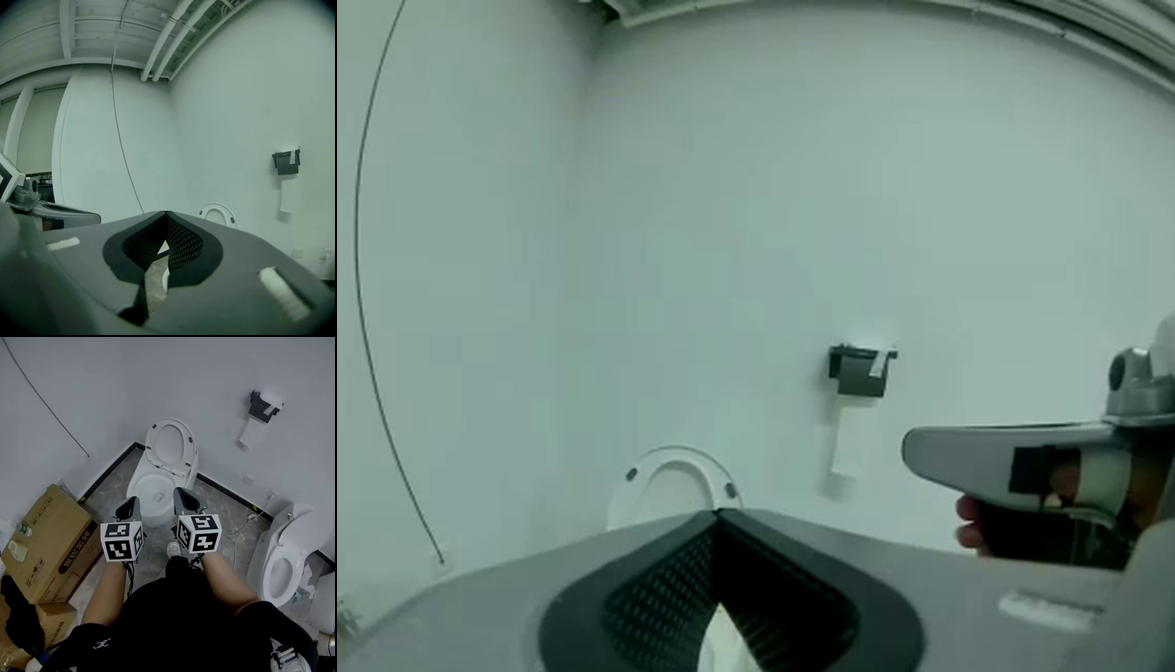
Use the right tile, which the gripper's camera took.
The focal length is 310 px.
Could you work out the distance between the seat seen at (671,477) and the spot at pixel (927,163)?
123.2 cm or so.

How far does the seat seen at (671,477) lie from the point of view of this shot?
Somewhere near 72.8 cm.

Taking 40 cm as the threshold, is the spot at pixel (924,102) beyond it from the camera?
Yes.

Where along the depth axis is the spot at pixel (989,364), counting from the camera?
About 91.6 cm from the camera.

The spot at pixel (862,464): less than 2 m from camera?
Yes.

